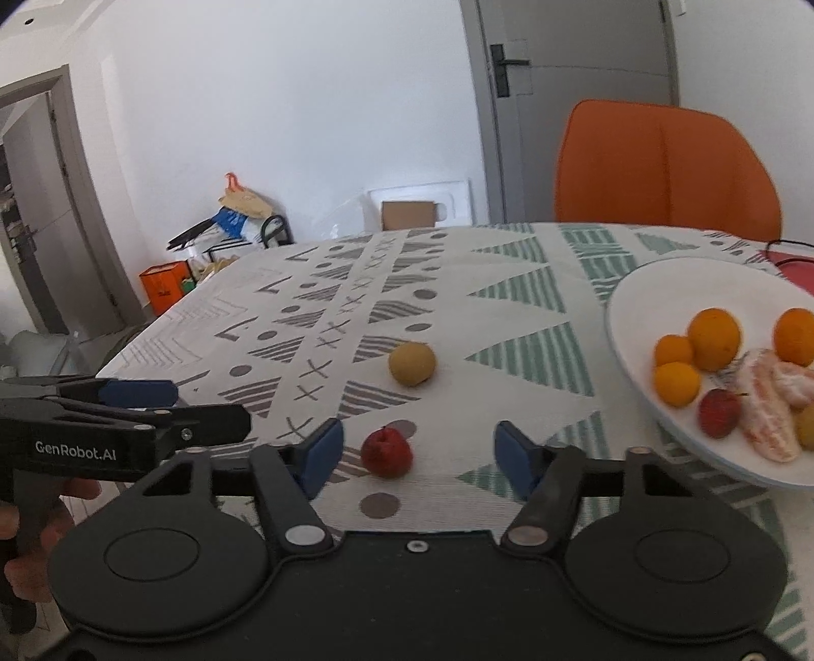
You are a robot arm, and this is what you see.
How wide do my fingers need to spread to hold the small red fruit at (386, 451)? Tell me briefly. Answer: My estimate is 25 millimetres.
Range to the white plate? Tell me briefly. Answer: About 215 millimetres.
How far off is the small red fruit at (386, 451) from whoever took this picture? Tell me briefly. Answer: Close to 168 millimetres.
